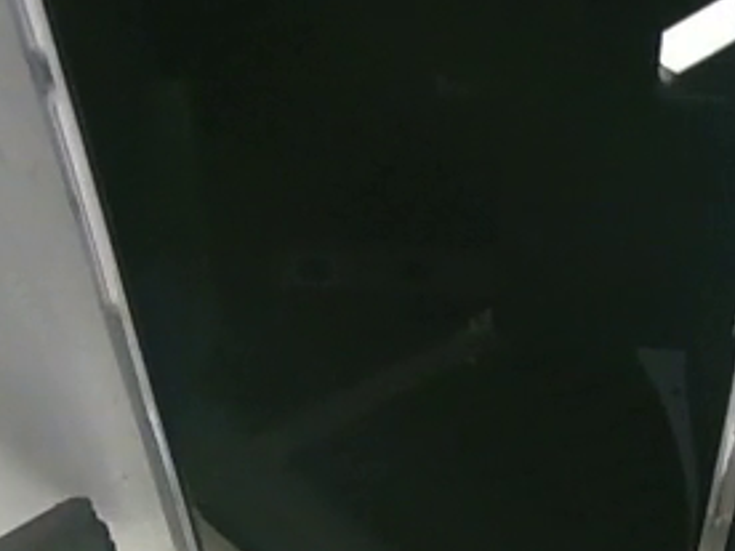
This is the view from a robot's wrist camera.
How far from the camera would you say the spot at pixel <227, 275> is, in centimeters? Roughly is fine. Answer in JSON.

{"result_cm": 12}

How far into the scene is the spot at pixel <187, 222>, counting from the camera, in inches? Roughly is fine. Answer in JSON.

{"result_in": 4}

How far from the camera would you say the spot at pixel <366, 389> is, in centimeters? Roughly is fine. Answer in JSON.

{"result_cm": 12}

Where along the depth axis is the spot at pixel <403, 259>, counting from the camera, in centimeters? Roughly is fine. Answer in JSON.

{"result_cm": 11}

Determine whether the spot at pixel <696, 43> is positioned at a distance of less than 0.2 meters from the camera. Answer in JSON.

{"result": true}

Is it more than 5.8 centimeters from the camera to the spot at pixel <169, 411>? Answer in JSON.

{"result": true}

